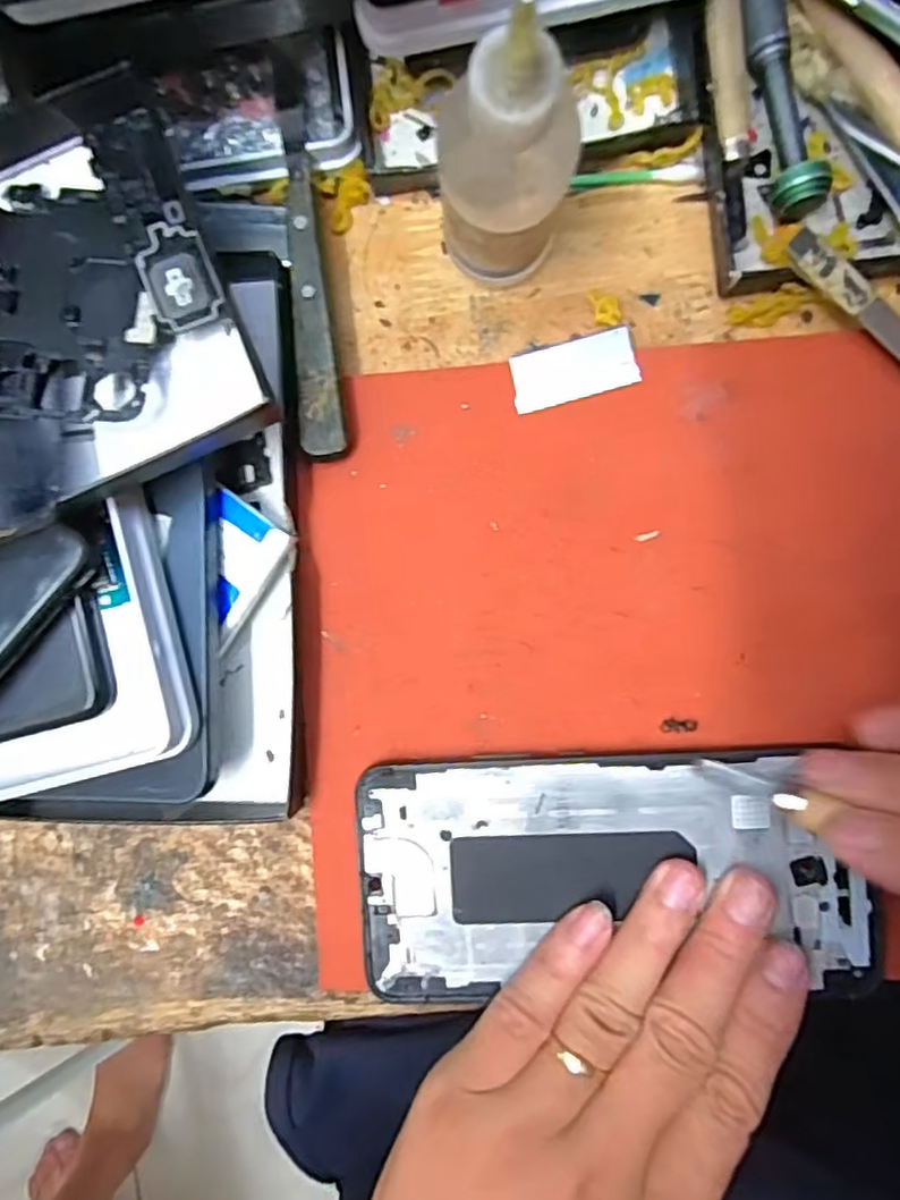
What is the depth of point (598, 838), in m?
0.220
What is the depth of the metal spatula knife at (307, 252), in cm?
22.6
